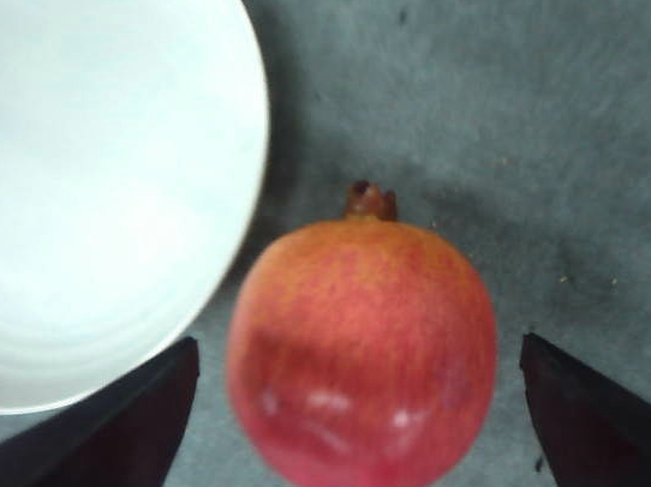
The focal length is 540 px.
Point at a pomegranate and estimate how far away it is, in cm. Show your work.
Pixel: (362, 346)
Endpoints: (261, 256), (462, 456)
Span in the image = sqrt((462 - 261)^2 + (456 - 256)^2) = 284 px
Physical span ≈ 7.2 cm
Distance = focal length * physical span / span in the image = 540 * 7.2 / 284 = 13.7 cm
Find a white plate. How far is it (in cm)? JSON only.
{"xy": [118, 88], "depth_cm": 22.1}
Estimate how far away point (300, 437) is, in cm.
12.3
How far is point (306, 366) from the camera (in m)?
0.124
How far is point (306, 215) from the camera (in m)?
0.203
